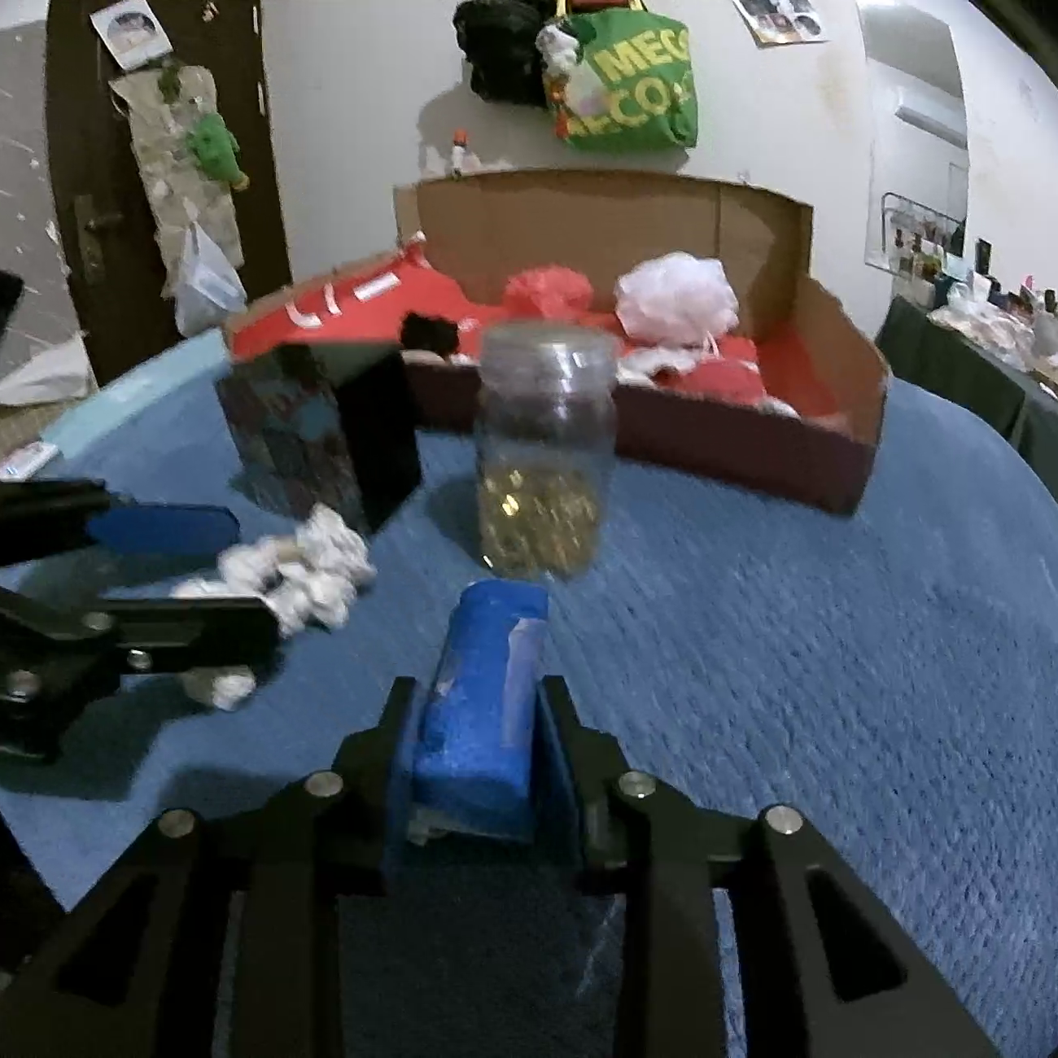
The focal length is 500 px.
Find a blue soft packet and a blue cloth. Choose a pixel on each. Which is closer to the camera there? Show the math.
Blue soft packet: pixel (472, 780), depth ≈ 9.5 cm
Blue cloth: pixel (729, 681), depth ≈ 12.6 cm
Depths: 9.5 < 12.6
Closer to the camera: blue soft packet
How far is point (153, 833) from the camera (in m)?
0.06
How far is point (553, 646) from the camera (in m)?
0.14
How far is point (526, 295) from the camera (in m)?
0.33
